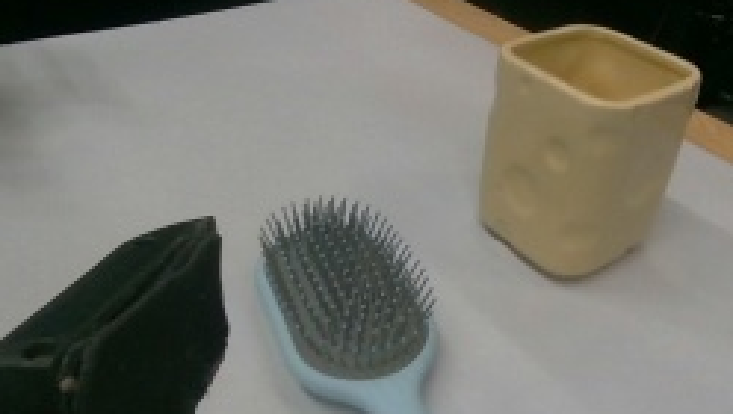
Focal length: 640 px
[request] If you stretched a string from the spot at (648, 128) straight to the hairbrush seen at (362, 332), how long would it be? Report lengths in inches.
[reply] ~6.4 inches.
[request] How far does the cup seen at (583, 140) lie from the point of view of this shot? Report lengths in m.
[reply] ~0.290 meters.
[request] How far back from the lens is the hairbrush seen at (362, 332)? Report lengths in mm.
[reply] ~280 millimeters.
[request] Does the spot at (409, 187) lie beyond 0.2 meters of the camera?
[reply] Yes.
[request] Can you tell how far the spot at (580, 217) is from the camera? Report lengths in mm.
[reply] ~313 millimeters.
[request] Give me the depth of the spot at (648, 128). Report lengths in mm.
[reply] ~292 millimeters.
